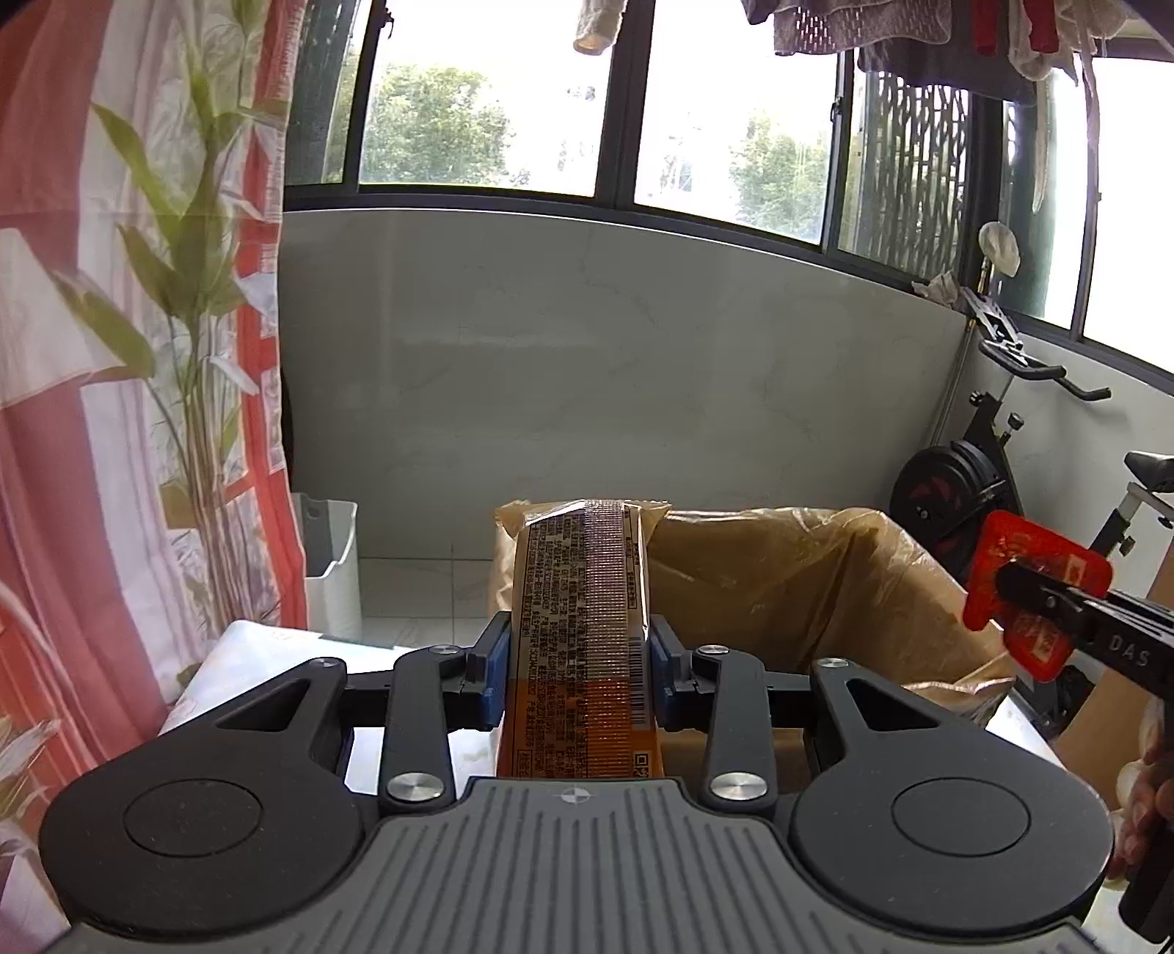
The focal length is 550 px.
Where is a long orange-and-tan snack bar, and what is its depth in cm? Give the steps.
Location: (582, 624)
Edges: (512, 637), (647, 640)
Span in pixels = √((647 - 512)² + (640 - 637)²) = 135 px
True span ≈ 3.1 cm
Distance = focal length × true span / span in pixels = 550 × 3.1 / 135 = 12.6 cm
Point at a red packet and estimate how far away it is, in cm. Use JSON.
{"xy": [1005, 539], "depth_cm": 21.7}
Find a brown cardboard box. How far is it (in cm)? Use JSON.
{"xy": [793, 579], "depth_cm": 40.1}
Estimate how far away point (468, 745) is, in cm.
42.0
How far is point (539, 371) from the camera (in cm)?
141.3
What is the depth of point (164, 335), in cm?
39.4
